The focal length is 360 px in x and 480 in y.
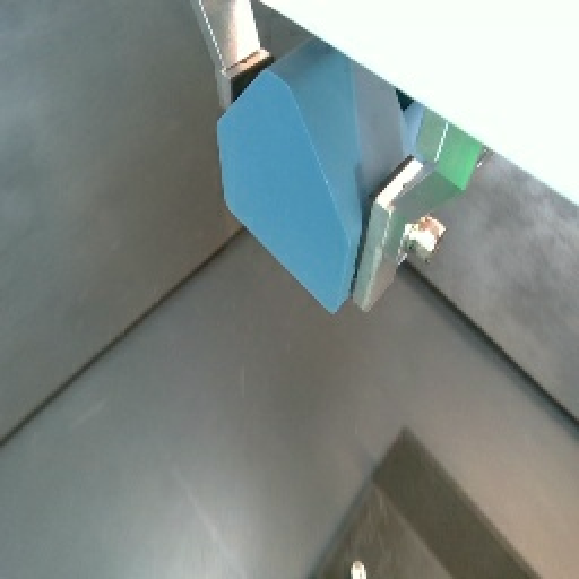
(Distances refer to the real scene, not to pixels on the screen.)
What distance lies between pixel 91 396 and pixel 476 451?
0.313 meters

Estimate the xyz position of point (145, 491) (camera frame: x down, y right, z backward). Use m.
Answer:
(0.110, -0.101, -0.259)

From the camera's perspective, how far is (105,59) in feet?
0.909

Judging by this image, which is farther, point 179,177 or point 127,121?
point 179,177

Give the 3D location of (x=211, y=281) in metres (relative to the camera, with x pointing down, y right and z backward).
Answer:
(-0.007, -0.068, -0.339)

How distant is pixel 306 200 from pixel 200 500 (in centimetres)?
20.6

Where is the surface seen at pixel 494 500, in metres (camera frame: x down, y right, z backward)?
(0.119, 0.161, -0.266)

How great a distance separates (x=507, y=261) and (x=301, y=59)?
10.69 inches

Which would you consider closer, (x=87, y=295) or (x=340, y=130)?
(x=340, y=130)

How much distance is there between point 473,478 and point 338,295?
22.1 cm

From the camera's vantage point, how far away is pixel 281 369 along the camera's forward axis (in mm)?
304

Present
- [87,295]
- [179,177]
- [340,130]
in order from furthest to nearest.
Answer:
[179,177], [87,295], [340,130]

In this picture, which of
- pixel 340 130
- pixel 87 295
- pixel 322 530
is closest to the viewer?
pixel 340 130

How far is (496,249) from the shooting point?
0.311 metres

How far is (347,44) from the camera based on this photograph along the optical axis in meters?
0.080

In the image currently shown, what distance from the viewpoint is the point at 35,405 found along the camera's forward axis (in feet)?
0.896

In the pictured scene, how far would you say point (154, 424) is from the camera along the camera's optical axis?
0.918ft

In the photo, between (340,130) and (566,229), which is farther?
(566,229)

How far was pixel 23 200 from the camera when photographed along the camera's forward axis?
257 mm

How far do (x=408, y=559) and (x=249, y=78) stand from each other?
0.248 m

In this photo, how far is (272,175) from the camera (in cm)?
13.0

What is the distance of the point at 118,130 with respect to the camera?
28.7 centimetres

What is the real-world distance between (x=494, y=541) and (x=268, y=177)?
226mm
